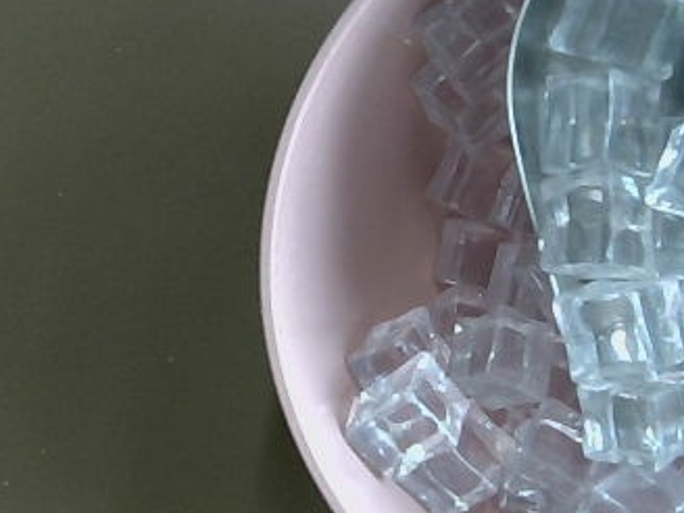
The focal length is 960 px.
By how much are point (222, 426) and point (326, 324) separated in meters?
0.086

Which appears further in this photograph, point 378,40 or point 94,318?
point 94,318

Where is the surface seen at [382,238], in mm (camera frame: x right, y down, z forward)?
(12, -5, 285)

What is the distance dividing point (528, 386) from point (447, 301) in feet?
0.150

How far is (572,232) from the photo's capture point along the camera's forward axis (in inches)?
8.99

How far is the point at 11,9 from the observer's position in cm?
33.7

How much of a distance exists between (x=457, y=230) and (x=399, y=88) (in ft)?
0.174

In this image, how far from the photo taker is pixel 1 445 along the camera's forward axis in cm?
33.1

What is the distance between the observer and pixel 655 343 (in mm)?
224

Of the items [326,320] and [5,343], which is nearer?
[326,320]

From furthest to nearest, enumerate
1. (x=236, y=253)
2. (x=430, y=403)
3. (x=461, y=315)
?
(x=236, y=253)
(x=461, y=315)
(x=430, y=403)

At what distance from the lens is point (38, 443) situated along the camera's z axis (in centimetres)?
33.0

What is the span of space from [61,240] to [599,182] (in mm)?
188

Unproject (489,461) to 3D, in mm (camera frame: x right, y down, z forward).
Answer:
(40, 55, 256)

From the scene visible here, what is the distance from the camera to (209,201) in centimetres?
32.7

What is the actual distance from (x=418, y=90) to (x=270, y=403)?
11.8 cm

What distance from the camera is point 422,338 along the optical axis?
0.267 metres

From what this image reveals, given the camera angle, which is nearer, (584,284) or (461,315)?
(584,284)

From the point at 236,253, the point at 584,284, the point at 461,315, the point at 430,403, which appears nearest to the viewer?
the point at 584,284

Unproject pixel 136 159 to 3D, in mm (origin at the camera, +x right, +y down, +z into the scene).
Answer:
(-69, -32, 330)

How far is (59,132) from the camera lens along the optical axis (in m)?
0.333

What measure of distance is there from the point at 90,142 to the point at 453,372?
0.501ft

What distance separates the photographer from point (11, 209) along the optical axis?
1.096 ft
